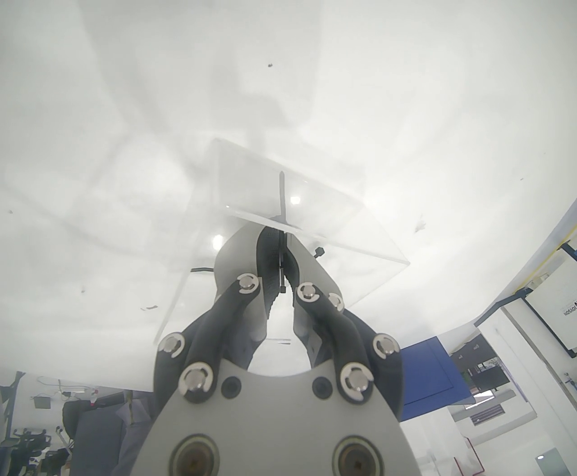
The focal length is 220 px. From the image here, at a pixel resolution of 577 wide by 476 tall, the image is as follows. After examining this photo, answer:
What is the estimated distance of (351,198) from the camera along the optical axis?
4.82 inches

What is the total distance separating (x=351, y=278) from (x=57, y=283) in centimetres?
20.9

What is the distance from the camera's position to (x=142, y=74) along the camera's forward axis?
0.064 metres

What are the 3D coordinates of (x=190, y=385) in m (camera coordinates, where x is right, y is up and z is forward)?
(-0.024, -0.040, 0.057)

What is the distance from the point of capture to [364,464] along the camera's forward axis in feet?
0.145

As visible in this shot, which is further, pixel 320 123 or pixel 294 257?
pixel 294 257

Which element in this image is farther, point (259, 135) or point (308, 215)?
point (308, 215)

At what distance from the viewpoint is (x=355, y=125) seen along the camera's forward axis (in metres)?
0.092

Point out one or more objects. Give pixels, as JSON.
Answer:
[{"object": "thin black zip tie", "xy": [282, 191]}, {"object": "clear plate", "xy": [342, 220]}]

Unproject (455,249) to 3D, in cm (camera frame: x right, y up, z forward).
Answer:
(16.6, -1.1, 19.8)

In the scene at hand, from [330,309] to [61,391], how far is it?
3304 millimetres

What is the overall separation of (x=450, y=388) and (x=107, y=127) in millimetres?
750

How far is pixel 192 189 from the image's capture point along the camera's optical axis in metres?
0.097

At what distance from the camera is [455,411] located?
504.5cm

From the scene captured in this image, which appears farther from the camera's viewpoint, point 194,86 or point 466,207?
point 466,207

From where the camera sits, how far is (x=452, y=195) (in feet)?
0.461

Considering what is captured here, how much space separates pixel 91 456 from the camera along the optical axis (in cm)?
175.8

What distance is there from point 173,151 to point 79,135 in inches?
1.24
